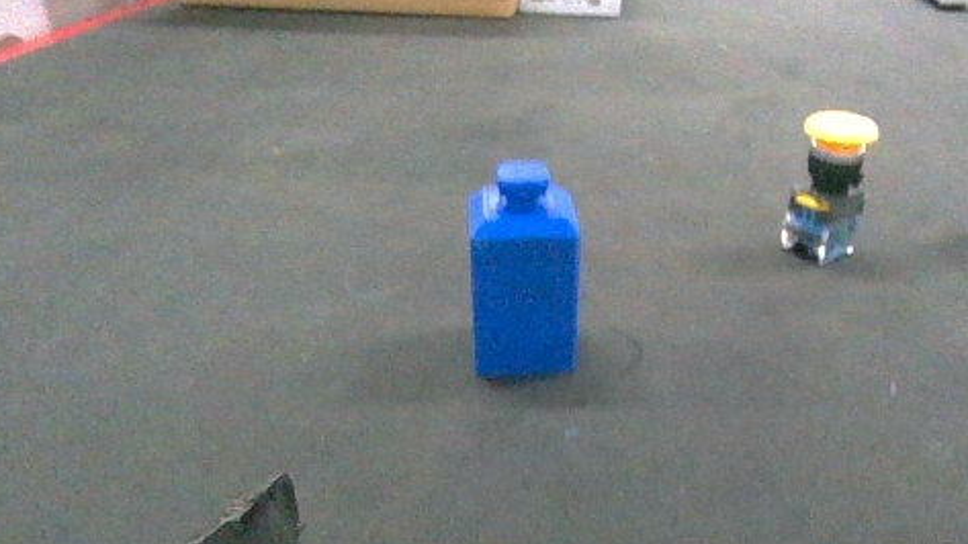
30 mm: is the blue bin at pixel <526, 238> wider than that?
Yep.
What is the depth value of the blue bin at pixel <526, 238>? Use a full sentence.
Looking through the camera, the blue bin at pixel <526, 238> is about 13.5 in away.
